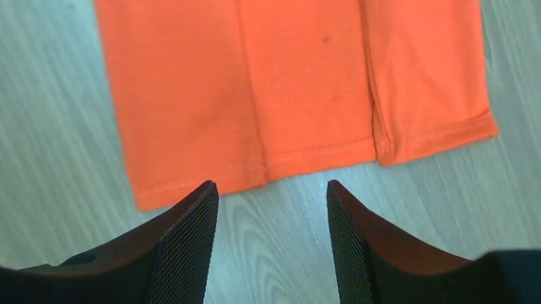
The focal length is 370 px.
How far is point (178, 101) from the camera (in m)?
0.251
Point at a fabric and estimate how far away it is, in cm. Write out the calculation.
Location: (280, 44)
Edge pixels: (106, 62), (478, 0)
Size in pixels = √((478 − 106)² + (62 − 0)²) = 377 px
Actual size ≈ 25.5 cm
Depth = focal length × actual size ÷ size in pixels = 370 × 25.5 ÷ 377 = 25.0 cm
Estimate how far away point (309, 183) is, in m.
0.263
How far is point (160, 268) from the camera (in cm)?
8.3
